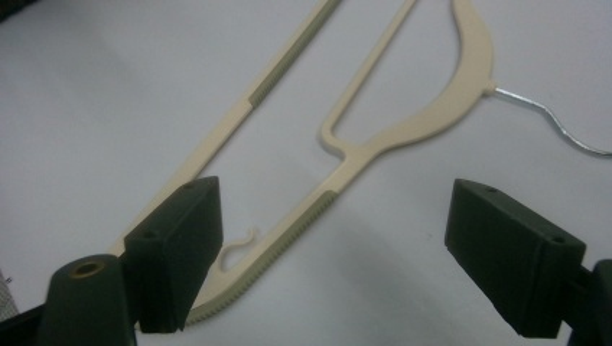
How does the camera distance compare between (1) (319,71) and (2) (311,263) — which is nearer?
(2) (311,263)

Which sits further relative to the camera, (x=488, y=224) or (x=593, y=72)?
(x=593, y=72)

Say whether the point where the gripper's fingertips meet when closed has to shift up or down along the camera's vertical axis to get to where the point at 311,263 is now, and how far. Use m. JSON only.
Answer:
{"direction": "down", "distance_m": 0.035}

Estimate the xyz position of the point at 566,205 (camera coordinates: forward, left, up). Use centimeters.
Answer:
(14.8, -12.5, -1.5)

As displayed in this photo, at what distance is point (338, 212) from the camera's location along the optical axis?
0.160 meters

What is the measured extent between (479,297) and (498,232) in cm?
7.9

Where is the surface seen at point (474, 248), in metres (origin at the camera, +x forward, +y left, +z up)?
(0.083, -0.045, -0.020)

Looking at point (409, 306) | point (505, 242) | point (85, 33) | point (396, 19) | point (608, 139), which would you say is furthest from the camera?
point (85, 33)

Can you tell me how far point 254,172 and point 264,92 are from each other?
0.055m

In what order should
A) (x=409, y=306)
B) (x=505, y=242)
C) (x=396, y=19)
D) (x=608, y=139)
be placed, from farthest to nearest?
1. (x=396, y=19)
2. (x=608, y=139)
3. (x=409, y=306)
4. (x=505, y=242)

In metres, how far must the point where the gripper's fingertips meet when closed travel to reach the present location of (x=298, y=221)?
0.050

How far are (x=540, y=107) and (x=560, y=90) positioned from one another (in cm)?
1.8

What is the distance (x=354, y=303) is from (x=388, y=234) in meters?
0.036

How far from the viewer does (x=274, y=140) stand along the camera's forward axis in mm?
183

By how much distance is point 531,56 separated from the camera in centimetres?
18.7

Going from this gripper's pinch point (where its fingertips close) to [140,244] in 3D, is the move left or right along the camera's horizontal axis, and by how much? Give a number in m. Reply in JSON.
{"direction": "left", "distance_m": 0.043}

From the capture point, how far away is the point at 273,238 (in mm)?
157

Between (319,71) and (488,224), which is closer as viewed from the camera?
(488,224)

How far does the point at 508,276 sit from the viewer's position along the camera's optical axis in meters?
0.072

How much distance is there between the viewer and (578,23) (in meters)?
0.194

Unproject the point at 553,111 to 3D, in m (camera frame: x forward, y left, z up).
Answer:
(0.170, -0.136, 0.034)

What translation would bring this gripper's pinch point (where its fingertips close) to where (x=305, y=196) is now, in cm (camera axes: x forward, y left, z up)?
(5.4, 0.9, -0.4)

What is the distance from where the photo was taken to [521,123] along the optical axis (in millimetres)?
169

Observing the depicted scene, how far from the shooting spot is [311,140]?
180 mm

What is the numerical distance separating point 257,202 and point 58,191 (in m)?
0.124

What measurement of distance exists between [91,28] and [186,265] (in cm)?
26.4

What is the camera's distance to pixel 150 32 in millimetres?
236
